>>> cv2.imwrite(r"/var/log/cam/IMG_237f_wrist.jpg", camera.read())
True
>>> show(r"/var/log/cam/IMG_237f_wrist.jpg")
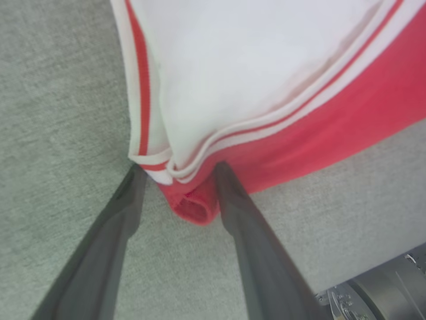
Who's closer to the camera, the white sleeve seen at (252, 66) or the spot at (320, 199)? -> The white sleeve seen at (252, 66).
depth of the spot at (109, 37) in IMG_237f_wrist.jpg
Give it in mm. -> 69 mm.
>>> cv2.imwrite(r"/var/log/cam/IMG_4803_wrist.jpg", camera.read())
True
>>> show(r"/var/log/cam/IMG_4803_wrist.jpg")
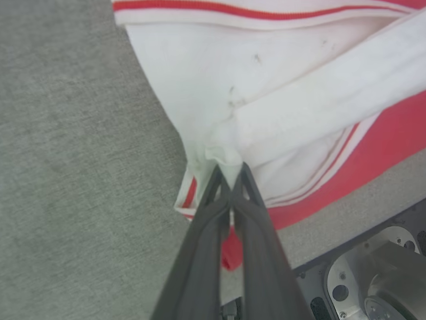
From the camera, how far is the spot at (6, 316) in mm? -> 128 mm.
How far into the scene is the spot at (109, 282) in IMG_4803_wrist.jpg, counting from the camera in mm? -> 132 mm.
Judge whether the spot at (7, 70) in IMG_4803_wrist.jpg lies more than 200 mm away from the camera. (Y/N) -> N.
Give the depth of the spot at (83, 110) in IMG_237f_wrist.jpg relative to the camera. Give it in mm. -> 75 mm.
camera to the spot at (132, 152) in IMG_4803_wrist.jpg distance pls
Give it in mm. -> 123 mm.
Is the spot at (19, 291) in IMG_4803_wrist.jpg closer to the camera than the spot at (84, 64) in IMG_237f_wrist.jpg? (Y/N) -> N.
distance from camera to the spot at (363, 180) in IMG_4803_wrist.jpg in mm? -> 146 mm.
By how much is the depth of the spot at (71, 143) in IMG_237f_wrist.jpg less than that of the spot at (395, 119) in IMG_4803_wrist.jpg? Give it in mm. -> 57 mm.
